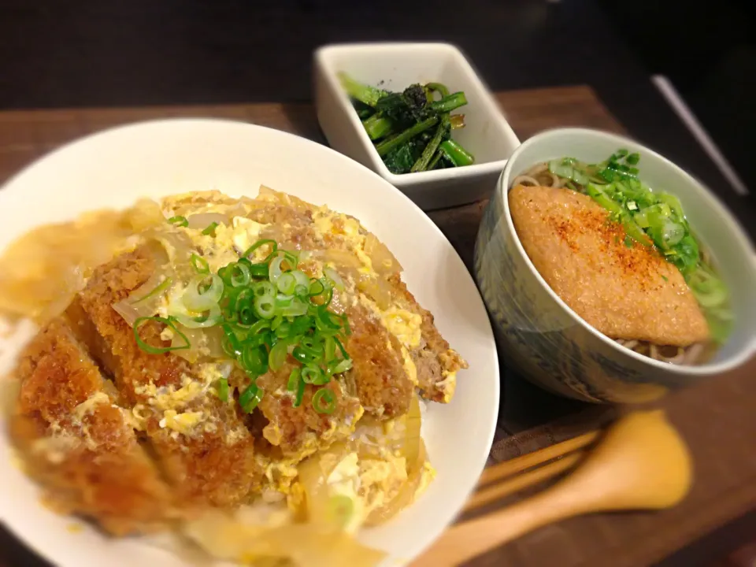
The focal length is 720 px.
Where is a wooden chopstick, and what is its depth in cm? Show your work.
Position in the image: (528, 478)
Edge pixels: (465, 505), (598, 435)
Size in the image = sqrt((598 - 465)**2 + (505 - 435)**2) = 150 px
True size ~ 5.8 cm
Distance from the camera = focal length * true size / size in the image = 720 * 5.8 / 150 = 27.8 cm
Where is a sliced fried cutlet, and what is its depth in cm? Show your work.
Position in the image: (168, 392)
Edge pixels: (94, 274), (236, 503)
Size in the image = sqrt((236 - 94)**2 + (503 - 274)**2) = 269 px
True size ~ 8.8 cm
Distance from the camera = focal length * true size / size in the image = 720 * 8.8 / 269 = 23.6 cm
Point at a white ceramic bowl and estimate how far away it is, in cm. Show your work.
Position in the image: (398, 78)
Edge pixels: (316, 54), (502, 169)
Size in the image = sqrt((502 - 316)**2 + (169 - 54)**2) = 219 px
True size ~ 10.6 cm
Distance from the camera = focal length * true size / size in the image = 720 * 10.6 / 219 = 34.8 cm
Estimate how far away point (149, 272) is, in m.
0.250
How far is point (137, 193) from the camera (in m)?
0.284
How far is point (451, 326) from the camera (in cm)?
29.0
